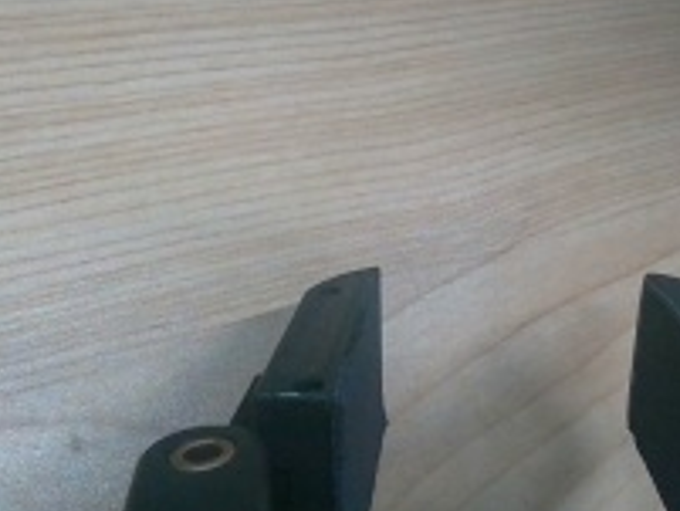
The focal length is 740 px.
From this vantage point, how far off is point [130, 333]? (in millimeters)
Roughly 116 mm
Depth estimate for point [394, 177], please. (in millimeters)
Roughly 139 mm
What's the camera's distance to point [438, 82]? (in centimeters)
Roughly 15.5 cm
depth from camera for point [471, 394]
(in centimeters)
Roughly 11.7 cm
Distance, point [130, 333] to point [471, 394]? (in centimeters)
Roughly 5.4 cm
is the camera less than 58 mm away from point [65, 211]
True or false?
False
